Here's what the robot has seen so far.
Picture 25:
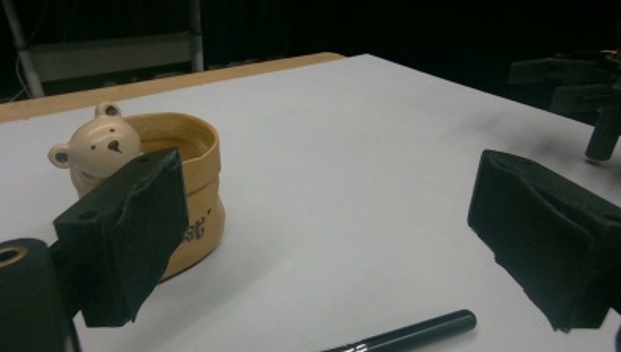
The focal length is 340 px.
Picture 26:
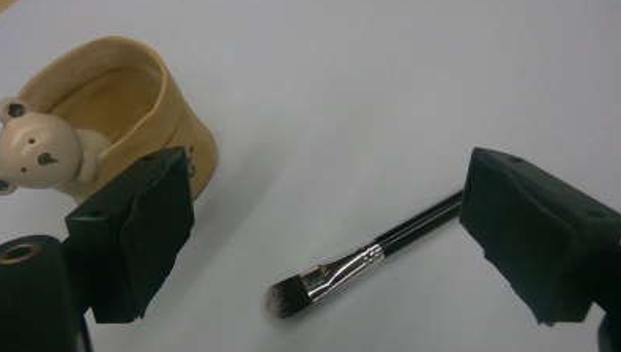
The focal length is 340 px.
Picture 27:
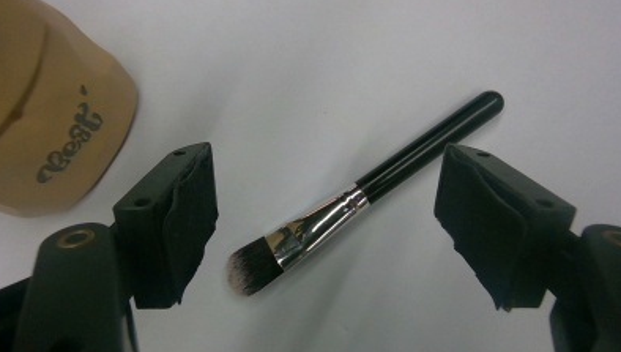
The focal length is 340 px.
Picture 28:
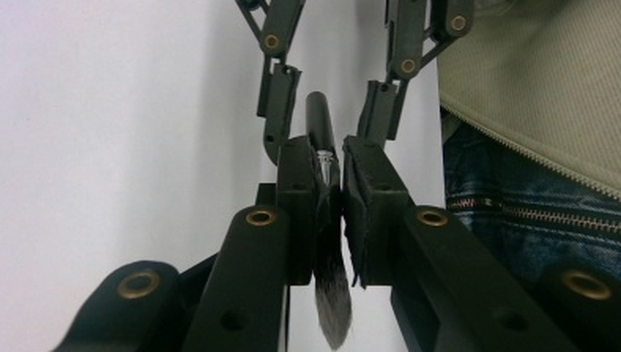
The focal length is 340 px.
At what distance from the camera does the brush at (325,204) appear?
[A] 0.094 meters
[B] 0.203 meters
A
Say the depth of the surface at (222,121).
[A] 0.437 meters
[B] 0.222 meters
B
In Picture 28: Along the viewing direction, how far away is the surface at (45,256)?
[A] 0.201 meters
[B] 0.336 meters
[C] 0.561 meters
A
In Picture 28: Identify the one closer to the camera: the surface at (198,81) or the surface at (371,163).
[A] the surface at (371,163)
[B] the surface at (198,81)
A
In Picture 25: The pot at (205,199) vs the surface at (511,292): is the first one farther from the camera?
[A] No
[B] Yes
A
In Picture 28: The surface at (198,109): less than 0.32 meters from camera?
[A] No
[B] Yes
B
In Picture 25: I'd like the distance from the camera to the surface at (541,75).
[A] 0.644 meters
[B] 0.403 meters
B
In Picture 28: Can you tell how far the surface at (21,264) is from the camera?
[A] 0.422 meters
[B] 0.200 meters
B
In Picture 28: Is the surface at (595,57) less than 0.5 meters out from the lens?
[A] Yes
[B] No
A
